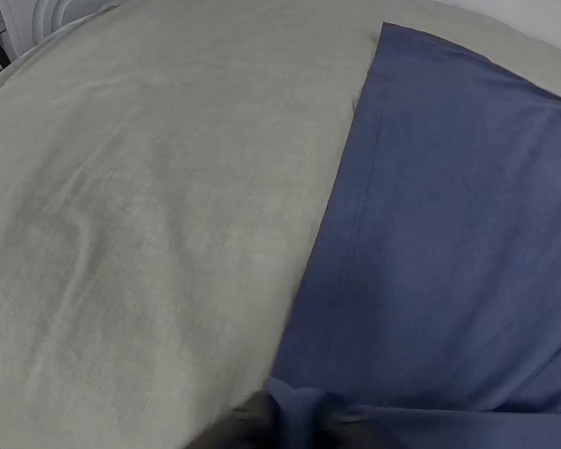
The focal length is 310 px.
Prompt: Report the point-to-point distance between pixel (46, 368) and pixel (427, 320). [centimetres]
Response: Close to 18.7 cm.

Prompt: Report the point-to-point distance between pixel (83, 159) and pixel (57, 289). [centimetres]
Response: Close to 11.2 cm.

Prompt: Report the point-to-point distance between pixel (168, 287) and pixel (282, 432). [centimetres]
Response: Close to 8.8 cm.

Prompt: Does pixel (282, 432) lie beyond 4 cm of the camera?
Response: Yes.

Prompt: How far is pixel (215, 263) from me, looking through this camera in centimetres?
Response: Depth: 15.0 cm.

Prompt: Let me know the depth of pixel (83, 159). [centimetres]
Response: 21.1 cm or so.

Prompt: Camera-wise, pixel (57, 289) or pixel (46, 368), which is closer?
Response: Closer: pixel (46, 368)

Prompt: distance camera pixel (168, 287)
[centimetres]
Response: It's about 14.3 cm away.

